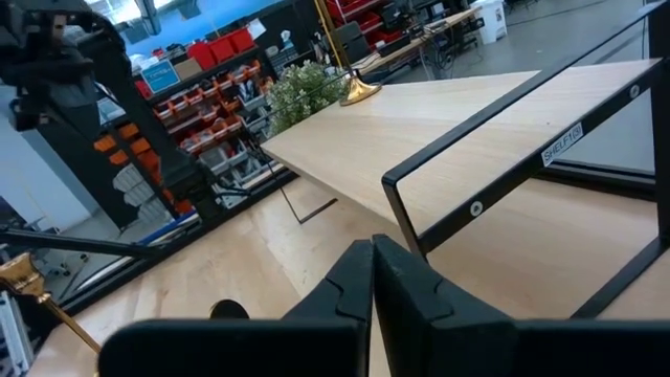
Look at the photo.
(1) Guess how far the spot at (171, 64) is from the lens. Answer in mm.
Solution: 2215 mm
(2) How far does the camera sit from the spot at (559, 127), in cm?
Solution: 17.8 cm
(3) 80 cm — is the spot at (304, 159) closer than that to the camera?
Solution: yes
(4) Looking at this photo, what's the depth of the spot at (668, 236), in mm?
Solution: 250 mm
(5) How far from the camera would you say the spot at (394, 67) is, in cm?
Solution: 307.0 cm
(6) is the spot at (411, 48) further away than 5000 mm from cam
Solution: no
